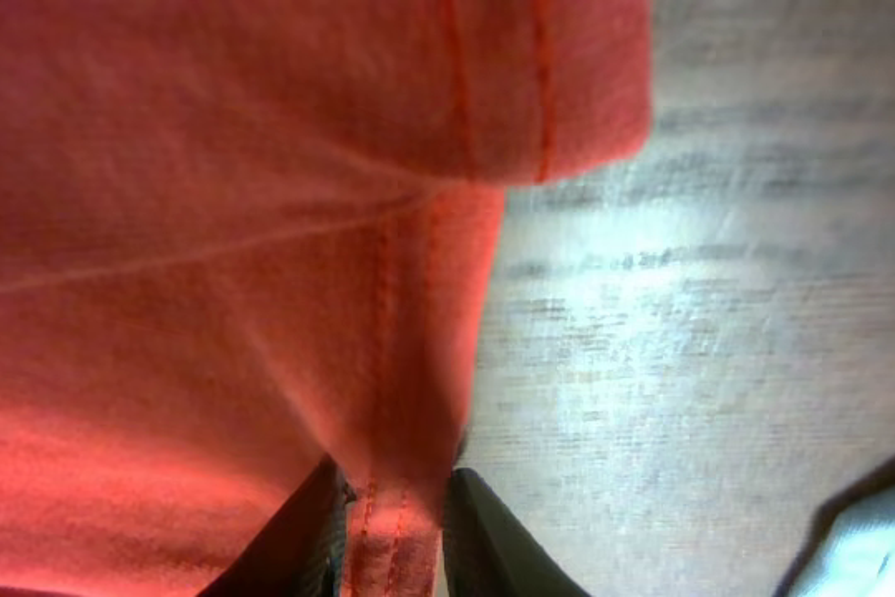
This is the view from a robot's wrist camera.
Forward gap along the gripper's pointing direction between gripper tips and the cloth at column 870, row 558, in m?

About 0.006 m.

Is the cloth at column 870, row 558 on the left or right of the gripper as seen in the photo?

Right.

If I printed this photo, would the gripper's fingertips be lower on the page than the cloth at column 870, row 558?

No.

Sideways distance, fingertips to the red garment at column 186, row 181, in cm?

Left 2.4 cm.

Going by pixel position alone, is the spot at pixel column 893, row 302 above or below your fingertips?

Above.

